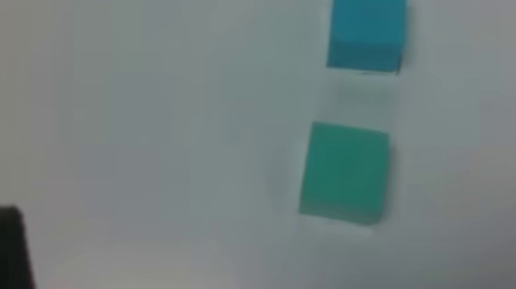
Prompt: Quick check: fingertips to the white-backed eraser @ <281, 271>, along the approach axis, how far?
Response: not found

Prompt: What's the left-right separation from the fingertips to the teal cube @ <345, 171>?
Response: 1.6 inches right

